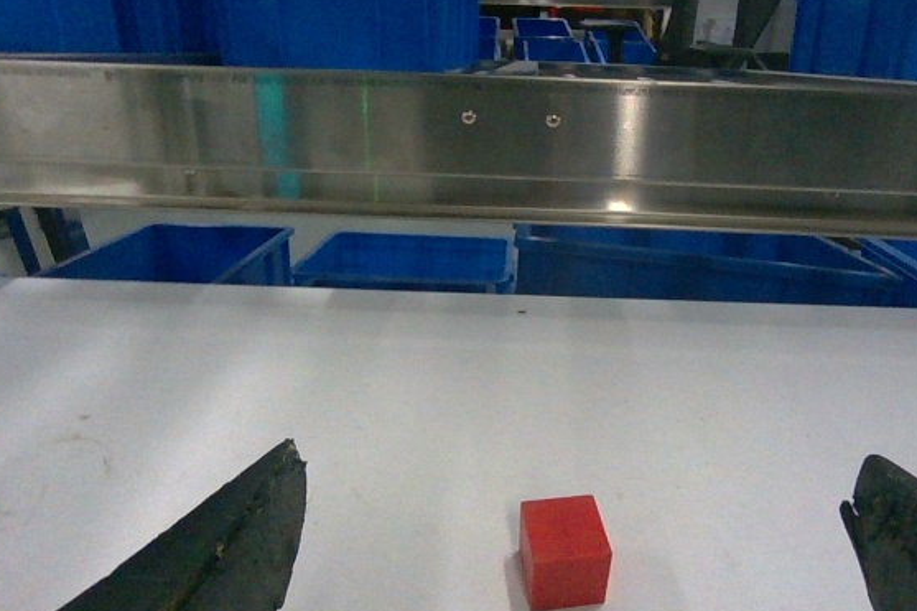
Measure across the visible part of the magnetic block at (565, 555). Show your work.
Real span: about 4.8 cm
Edge pixels: (559, 498), (571, 606)
Span in pixels = sqrt((571 - 559)^2 + (606 - 498)^2) = 109 px
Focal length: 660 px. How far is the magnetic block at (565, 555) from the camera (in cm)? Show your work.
Depth = focal length * real span / span in pixels = 660 * 4.8 / 109 = 29.1 cm
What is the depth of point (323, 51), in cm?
92.0
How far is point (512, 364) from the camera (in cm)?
46.5
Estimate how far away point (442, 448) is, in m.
0.391
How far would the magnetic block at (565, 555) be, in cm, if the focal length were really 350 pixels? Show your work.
Depth = focal length * real span / span in pixels = 350 * 4.8 / 109 = 15.4 cm
